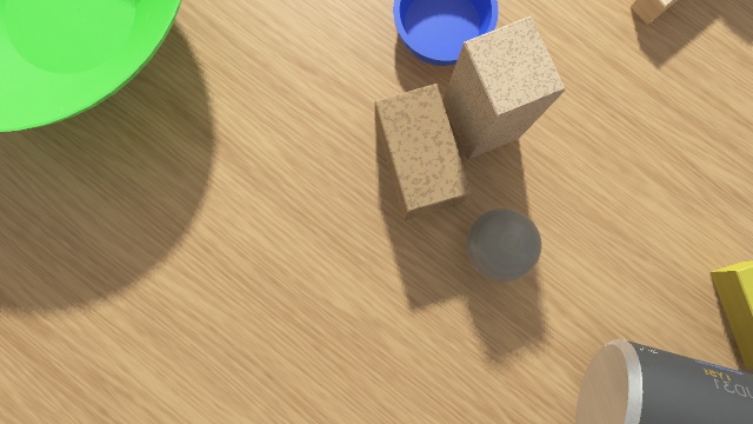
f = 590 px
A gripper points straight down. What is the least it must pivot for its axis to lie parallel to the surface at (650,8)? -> 0°.
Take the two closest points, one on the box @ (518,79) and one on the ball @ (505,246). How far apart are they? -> 3.6 centimeters.
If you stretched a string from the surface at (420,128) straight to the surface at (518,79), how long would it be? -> 6.7 centimeters.
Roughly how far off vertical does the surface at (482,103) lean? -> 0°.
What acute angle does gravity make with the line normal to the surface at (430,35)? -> 0°.
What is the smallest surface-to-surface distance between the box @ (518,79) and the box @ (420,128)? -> 0.8 centimeters.
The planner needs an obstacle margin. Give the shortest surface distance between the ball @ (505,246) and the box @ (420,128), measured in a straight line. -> 1.3 centimeters.
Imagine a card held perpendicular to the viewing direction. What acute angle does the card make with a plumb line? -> 83°.
